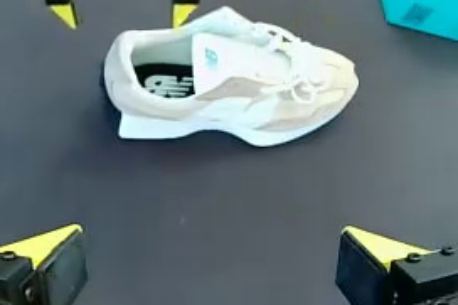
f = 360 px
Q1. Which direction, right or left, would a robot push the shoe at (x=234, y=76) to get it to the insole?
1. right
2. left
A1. 2

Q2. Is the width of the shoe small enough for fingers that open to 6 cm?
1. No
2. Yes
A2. 1

